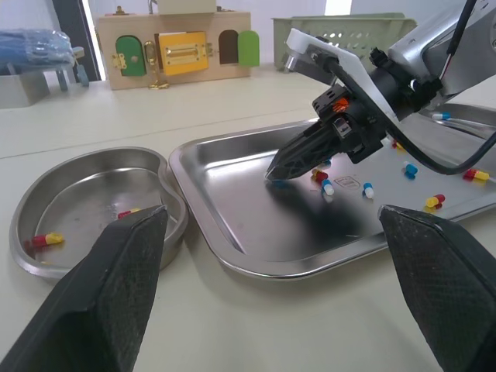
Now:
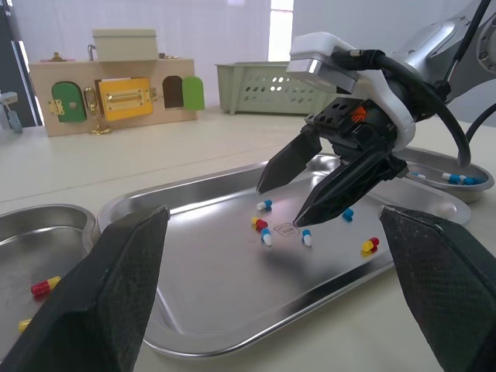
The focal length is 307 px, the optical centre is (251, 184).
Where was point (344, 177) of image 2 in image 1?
moved
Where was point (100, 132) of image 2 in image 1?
[158, 86]
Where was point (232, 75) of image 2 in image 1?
[288, 29]
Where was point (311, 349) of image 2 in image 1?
[374, 285]
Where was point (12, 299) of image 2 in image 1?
[104, 223]
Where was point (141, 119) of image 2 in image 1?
[196, 75]
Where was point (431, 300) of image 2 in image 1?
on the gripper
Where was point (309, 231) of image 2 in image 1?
[371, 184]
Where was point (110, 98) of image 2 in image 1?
[169, 52]
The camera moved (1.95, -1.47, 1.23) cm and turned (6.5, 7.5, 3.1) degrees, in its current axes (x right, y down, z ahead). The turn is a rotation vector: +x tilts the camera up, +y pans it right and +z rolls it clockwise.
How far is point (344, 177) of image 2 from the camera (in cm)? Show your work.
In image 1: it moved, so can't triangulate
Depth by eye ≈ 21.3 cm
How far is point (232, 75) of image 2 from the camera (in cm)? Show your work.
In image 1: (288, 29)
Lens distortion: small
Without the rotation = (288, 29) rotated by (-6.5, -7.5, -3.1) degrees = (240, 71)
Parallax in x = 240 - 232 = 8 px, too small to triangulate
Depth by eye ≈ 71.9 cm
